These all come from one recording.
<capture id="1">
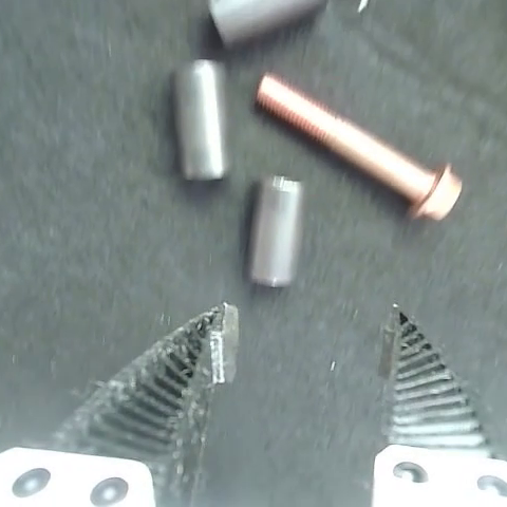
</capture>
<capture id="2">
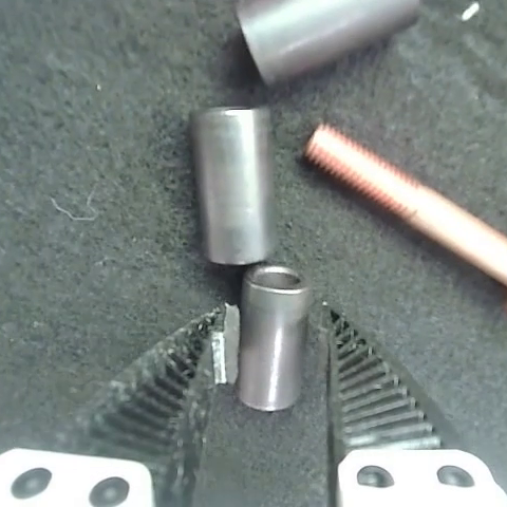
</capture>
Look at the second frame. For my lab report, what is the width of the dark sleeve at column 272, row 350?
1.6 cm

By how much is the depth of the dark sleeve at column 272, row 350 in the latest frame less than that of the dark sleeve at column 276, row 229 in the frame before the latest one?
6.1 cm

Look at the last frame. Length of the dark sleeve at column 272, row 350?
3.8 cm

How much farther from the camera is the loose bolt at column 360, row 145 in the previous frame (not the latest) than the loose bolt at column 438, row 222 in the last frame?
4.6 cm

